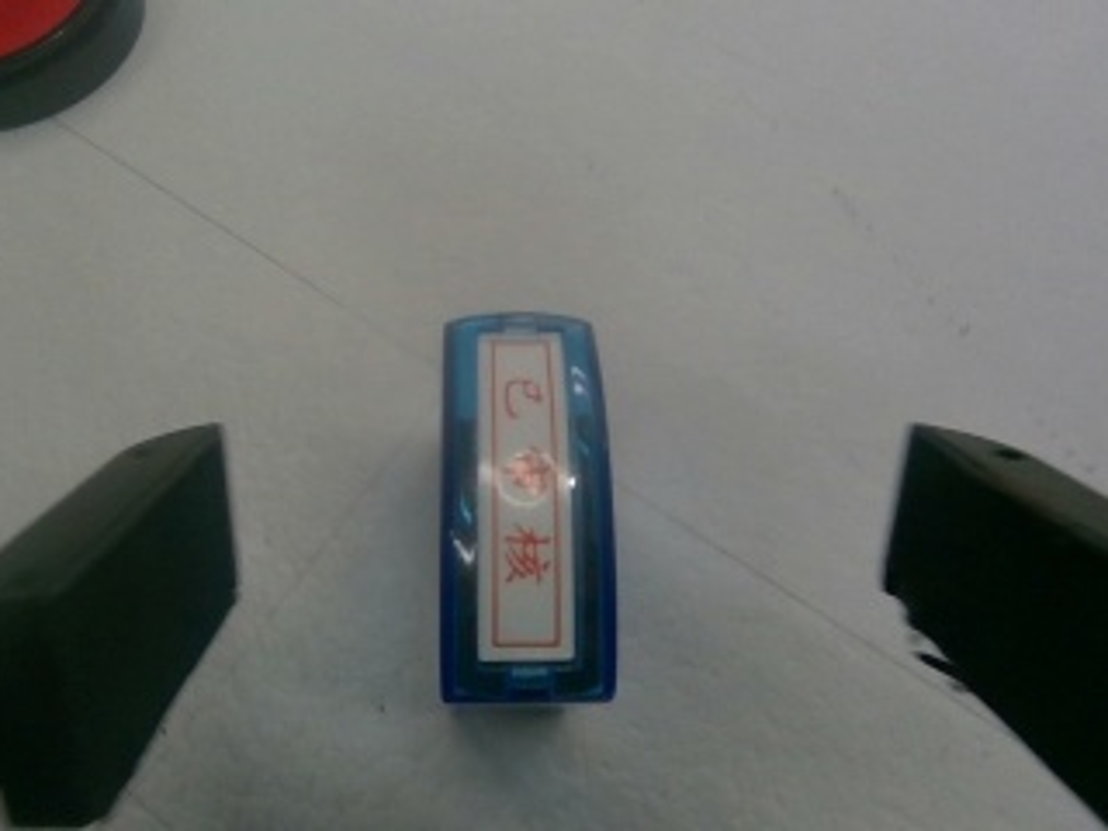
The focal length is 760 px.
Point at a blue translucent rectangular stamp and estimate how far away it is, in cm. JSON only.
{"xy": [531, 611], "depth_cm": 8.1}
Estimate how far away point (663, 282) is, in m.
0.16
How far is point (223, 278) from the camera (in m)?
0.16
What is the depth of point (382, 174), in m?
0.17
